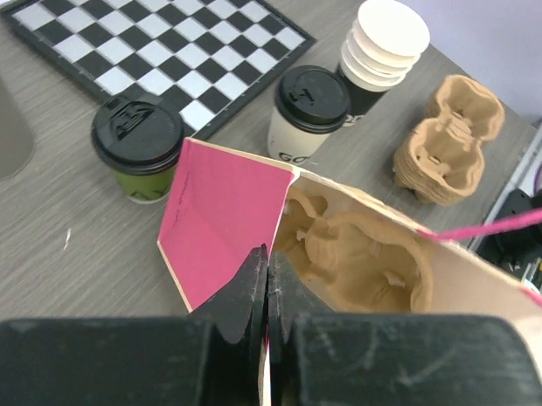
How wide do my fingers need to spread to hold the black plastic lid @ 137,124? Tell me briefly. From the image, the width of the black plastic lid @ 137,124 is estimated at 8 centimeters.
From where this photo was taken, how far away is the black plastic lid @ 137,124? Tell me briefly. The black plastic lid @ 137,124 lies at roughly 36 centimeters from the camera.
